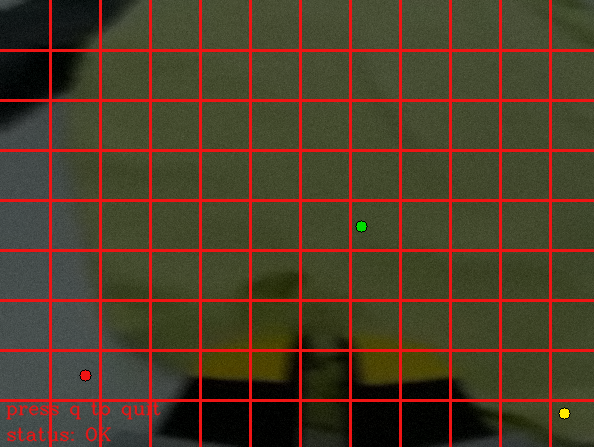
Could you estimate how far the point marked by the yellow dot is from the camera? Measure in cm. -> It's 11.7 centimetres away.
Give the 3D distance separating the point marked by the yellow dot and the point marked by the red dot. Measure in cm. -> Approximately 16.1 centimetres.
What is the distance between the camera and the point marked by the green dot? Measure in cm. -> The point marked by the green dot sits about 15.6 centimetres away.
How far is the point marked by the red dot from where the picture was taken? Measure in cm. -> It's about 12.8 centimetres away.
